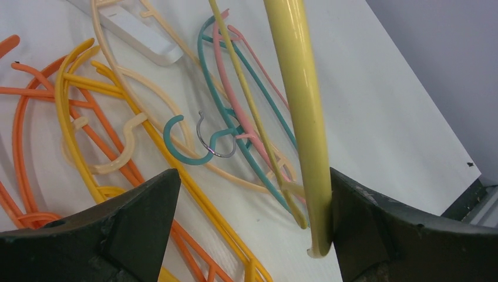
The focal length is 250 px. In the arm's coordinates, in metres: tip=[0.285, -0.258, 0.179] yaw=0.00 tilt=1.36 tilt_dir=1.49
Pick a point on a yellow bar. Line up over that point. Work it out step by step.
Yellow bar: pixel (310, 144)
Spot straight below the gripper: (249, 173)
Error right in the picture ≈ 0.000 m
Error up in the picture ≈ -0.009 m, after correcting for the viewing angle (in raw pixels, the point is above the landing spot)
Picture right, in the arm's axes = (cos(yaw), sin(yaw)) = (cos(0.00), sin(0.00)) = (1.000, 0.000)
Picture up, in the arm's axes = (-sin(yaw), cos(yaw)) = (0.000, 1.000)
Move = error right · picture right + error up · picture up = 0.000 · (1.000, 0.000) + (-0.009) · (0.000, 1.000) = (0.000, -0.009) m
Goal = tip + move = (0.285, -0.258) + (0.000, -0.009) = (0.285, -0.267) m
Distance to move = √(0.000² + (-0.009)²) = 0.009 m
Lined up to begin with (within 0.02 m)? 0.009 < 0.02, so yes
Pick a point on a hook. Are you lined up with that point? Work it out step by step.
Hook: pixel (194, 161)
Spot straight below the gripper: (249, 173)
Error right in the picture ≈ -0.015 m
Error up in the picture ≈ 0.049 m
Picture right, in the arm's axes = (cos(yaw), sin(yaw)) = (cos(0.00), sin(0.00)) = (1.000, 0.000)
Picture up, in the arm's axes = (-sin(yaw), cos(yaw)) = (0.000, 1.000)
Move = error right · picture right + error up · picture up = -0.015 · (1.000, 0.000) + 0.049 · (0.000, 1.000) = (-0.015, 0.049) m
Goal = tip + move = (0.285, -0.258) + (-0.015, 0.049) = (0.270, -0.209) m
Distance to move = √((-0.015)² + 0.049²) = 0.051 m
Lined up (within 0.02 m)? 0.051 ≥ 0.02, so no
